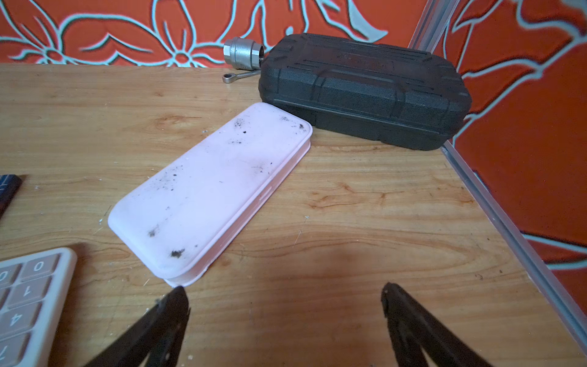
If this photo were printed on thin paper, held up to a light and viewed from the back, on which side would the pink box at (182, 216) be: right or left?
right
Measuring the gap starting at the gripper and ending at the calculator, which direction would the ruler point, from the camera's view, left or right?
left
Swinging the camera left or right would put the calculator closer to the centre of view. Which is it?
left
